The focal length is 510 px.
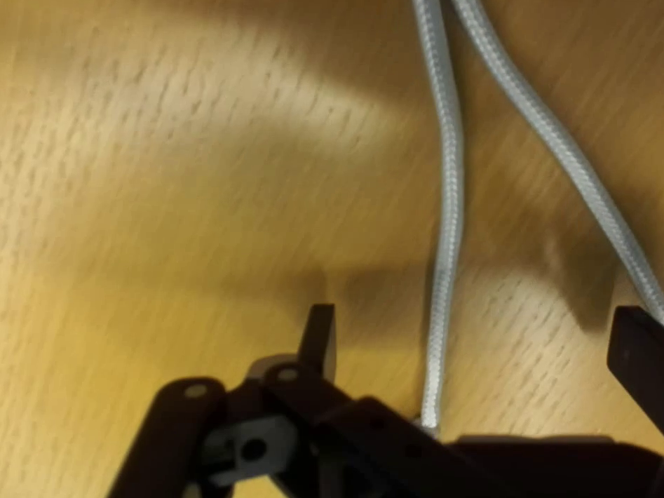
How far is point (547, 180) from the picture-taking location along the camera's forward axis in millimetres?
147

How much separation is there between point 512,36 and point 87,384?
0.179 m

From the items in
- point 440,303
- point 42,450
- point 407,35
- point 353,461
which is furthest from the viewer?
point 42,450

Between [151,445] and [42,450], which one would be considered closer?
[151,445]

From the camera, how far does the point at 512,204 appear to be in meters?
0.151

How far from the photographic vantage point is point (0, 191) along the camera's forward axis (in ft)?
0.547

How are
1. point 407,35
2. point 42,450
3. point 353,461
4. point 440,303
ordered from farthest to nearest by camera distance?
point 42,450, point 440,303, point 407,35, point 353,461

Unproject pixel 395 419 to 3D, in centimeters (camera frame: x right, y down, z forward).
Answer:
(1.1, 3.1, 9.1)

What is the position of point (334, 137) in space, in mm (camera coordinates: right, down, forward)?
(1, -32, 150)

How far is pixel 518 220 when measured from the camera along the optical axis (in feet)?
0.501

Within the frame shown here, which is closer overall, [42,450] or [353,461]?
[353,461]

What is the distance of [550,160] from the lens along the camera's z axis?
14.6 centimetres

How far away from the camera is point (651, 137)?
0.140 metres

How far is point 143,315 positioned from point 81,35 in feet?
0.281

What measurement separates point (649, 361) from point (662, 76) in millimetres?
78

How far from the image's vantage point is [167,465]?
0.089 m

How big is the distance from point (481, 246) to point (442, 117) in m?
0.042

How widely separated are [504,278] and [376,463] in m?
0.095

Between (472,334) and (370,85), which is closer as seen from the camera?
(370,85)

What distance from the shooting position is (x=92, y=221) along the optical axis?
0.549 feet

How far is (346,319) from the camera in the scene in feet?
0.559

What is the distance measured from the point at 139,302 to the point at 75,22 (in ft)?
0.277

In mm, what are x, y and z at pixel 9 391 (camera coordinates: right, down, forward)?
(-113, 50, 193)
